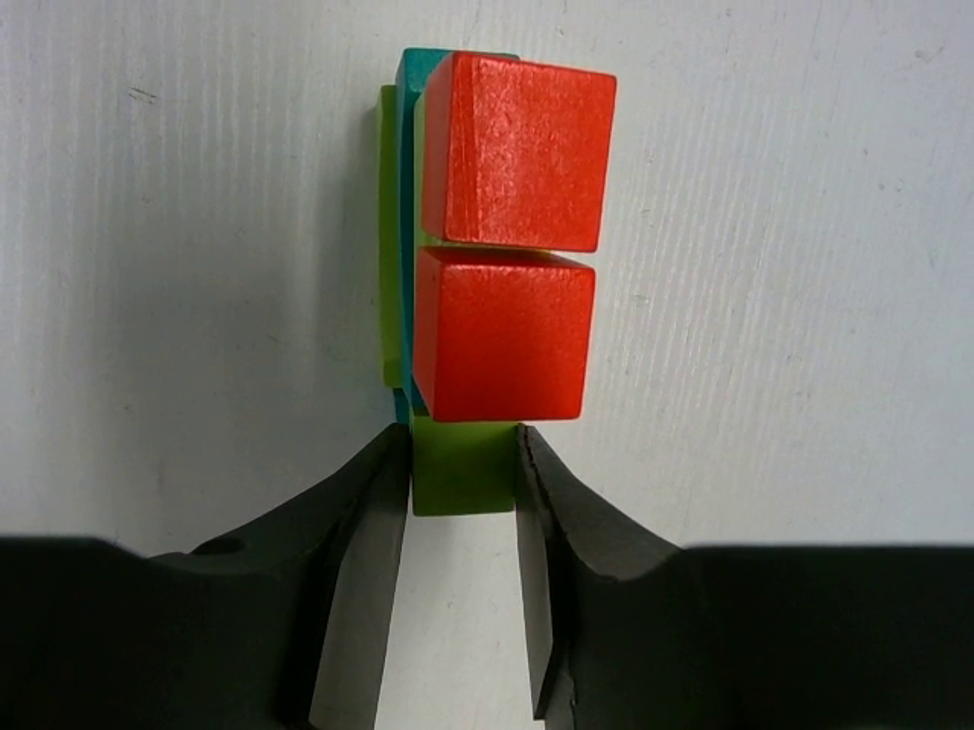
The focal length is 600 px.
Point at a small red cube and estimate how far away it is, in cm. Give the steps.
Position in the image: (519, 130)
Opposite edges: (502, 245), (524, 61)
Apparent size = √((524 - 502)² + (245 - 61)²) = 185 px
Real size ≈ 2.4 cm
Depth = focal length · real size / apparent size = 600 · 2.4 / 185 = 7.8 cm
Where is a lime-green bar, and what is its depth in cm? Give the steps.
Position in the image: (390, 303)
Opposite edges: (386, 85), (391, 386)
Apparent size = √((391 - 386)² + (386 - 85)²) = 301 px
Real size ≈ 7.3 cm
Depth = focal length · real size / apparent size = 600 · 7.3 / 301 = 14.6 cm
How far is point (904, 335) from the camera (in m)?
0.220
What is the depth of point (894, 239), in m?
0.210
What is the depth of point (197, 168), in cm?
15.7
